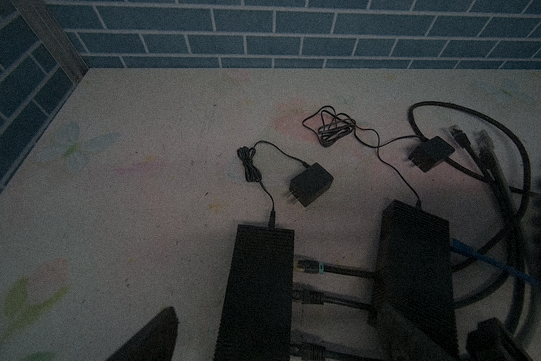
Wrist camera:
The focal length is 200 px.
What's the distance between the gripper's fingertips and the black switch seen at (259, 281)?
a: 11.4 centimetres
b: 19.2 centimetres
a
